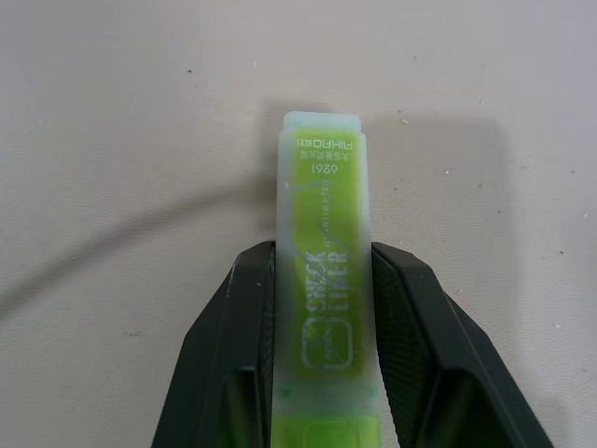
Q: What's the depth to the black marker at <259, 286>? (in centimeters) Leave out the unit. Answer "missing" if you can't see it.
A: missing
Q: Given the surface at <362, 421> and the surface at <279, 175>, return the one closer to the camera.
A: surface at <362, 421>
